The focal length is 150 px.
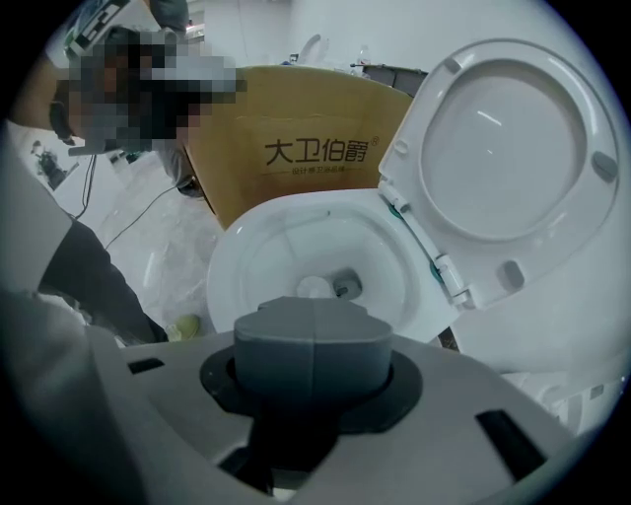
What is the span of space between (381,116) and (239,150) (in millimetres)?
444

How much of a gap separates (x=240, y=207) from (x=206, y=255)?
35.2 cm

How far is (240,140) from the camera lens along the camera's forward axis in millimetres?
323

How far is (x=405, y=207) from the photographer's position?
289 mm

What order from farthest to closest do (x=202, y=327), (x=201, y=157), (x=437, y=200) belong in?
(x=202, y=327) > (x=201, y=157) > (x=437, y=200)

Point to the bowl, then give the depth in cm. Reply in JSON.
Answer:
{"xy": [246, 256], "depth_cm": 26.9}

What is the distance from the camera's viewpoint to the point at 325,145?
40.8 centimetres

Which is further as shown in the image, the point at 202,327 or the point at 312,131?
the point at 202,327

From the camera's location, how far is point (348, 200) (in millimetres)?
338

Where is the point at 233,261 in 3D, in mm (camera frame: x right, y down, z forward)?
(-144, 22, 241)

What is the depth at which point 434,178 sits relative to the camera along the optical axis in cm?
21.5

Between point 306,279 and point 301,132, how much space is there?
418 mm

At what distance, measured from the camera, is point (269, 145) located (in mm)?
363

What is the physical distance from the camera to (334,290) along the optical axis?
1.504 ft

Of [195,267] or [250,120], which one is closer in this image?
[250,120]

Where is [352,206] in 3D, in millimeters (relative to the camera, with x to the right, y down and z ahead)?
(88, -102, 340)

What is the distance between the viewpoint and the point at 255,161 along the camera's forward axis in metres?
0.387

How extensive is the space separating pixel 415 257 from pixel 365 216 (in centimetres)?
14.8
